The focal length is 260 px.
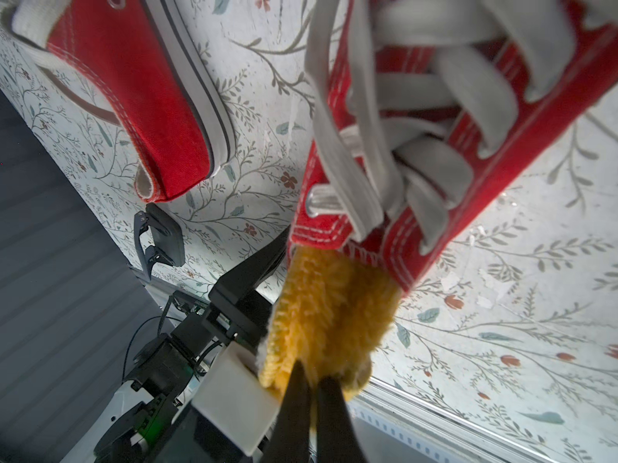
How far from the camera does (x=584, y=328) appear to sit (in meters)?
0.14

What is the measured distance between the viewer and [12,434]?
1.788 feet

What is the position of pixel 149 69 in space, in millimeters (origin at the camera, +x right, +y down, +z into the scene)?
(-92, -87, 152)

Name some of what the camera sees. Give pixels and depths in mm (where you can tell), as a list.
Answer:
- fuzzy yellow insole (330,305): 82 mm
- red canvas shoe (479,160)

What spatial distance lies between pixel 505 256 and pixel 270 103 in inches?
6.48

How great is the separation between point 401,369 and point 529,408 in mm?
101

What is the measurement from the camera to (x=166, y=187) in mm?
176

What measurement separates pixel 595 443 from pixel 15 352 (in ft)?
2.80

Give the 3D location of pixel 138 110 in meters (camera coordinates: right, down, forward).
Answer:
(-0.098, -0.066, 0.152)

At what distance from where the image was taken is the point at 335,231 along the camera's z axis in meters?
0.08

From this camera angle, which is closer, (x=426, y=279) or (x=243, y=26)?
(x=243, y=26)

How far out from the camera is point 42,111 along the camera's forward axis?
39.4 centimetres

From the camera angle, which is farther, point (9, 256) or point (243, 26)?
point (9, 256)

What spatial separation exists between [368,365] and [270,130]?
0.15 meters

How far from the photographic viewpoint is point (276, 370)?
0.295ft

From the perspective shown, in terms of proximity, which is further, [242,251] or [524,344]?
[242,251]

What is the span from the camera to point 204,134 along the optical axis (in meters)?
0.18

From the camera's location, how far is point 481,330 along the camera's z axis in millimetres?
180
